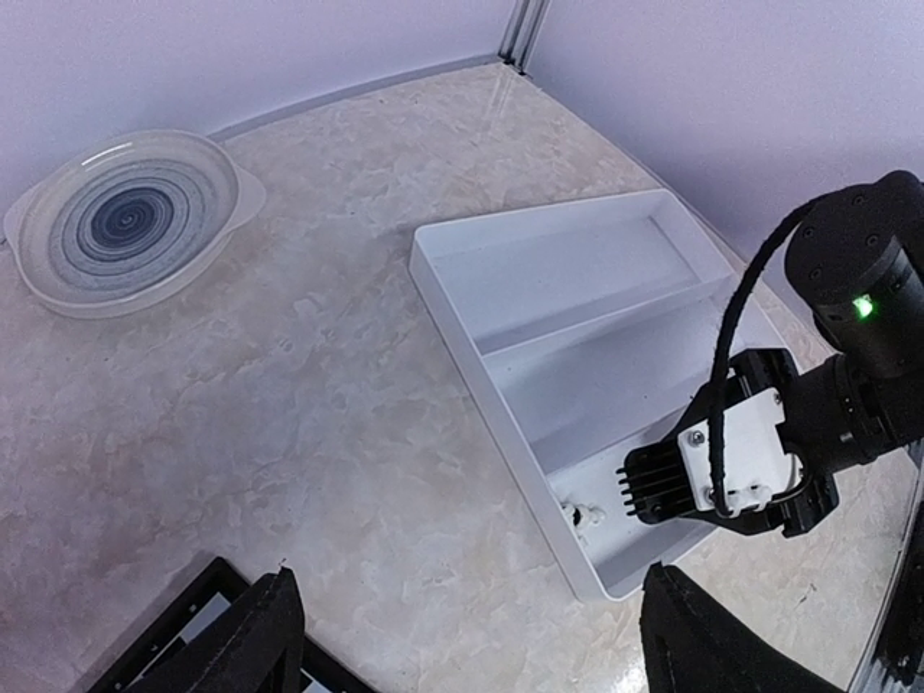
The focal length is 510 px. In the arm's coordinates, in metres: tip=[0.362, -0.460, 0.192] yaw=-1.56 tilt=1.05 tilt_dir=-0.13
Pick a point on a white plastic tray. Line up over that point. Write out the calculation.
White plastic tray: at (575, 311)
Spot straight below the gripper: (389, 626)
Gap right in the picture: about 0.127 m
Gap up in the picture: about 0.222 m
Picture right, in the arm's axes = (cos(yaw), sin(yaw)) = (cos(-1.56), sin(-1.56)) = (0.011, -1.000)
Picture up, in the arm's axes = (-sin(yaw), cos(yaw)) = (1.000, 0.011)
Move = gap right * picture right + gap up * picture up = 0.127 * (0.011, -1.000) + 0.222 * (1.000, 0.011) = (0.223, -0.125) m
Target = tip + move = (0.362, -0.460) + (0.223, -0.125) = (0.585, -0.585) m
Length of the move = sqrt(0.223^2 + (-0.125)^2) = 0.256 m
Lined up before the move (within 0.02 m)? 0.256 >= 0.02, so no
